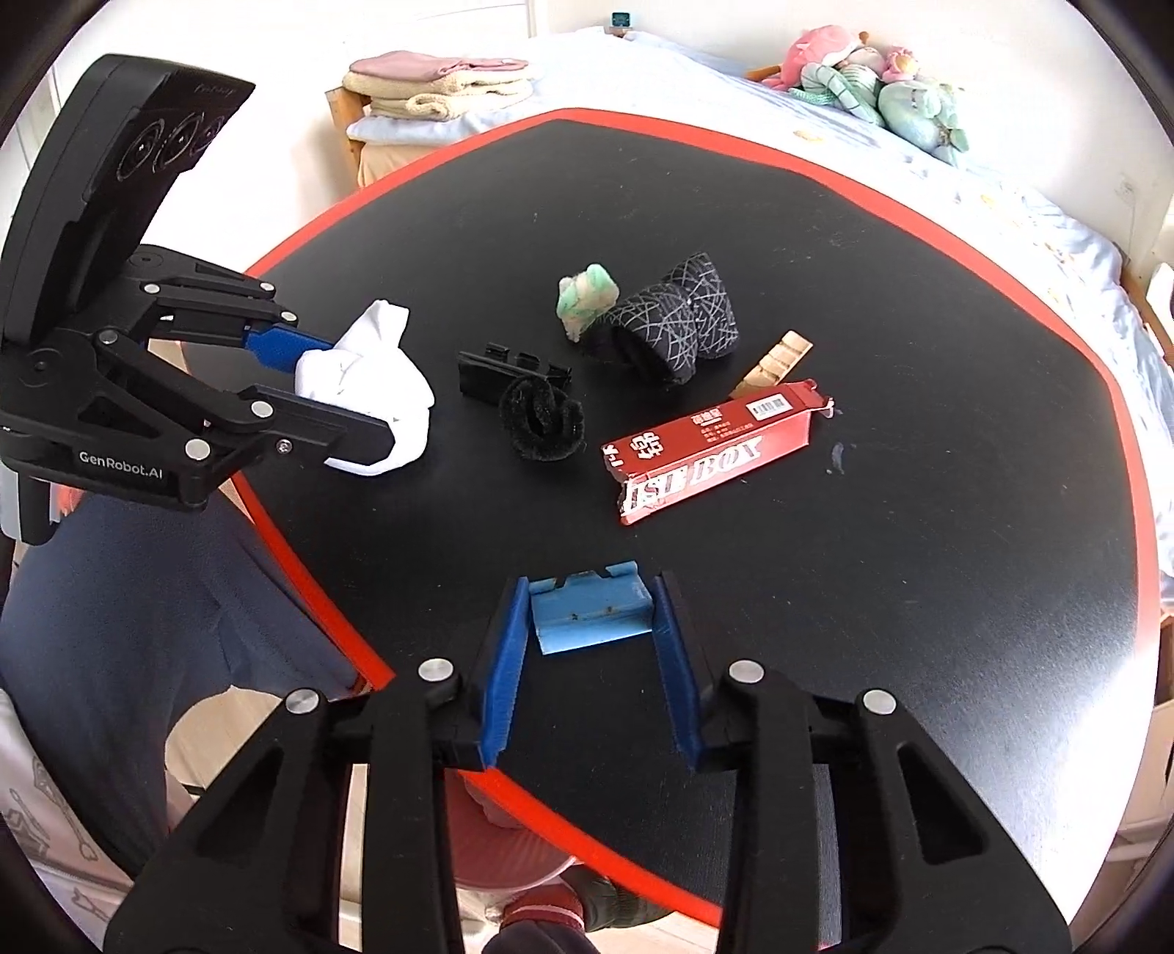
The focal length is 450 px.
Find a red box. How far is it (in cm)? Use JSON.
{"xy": [662, 465], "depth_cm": 14.1}
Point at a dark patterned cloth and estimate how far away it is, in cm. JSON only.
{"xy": [674, 323], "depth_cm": 15.2}
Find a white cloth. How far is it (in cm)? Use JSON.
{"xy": [365, 376], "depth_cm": 13.4}
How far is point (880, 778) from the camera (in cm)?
4.6
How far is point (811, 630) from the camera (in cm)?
12.5
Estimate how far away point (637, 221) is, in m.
0.249
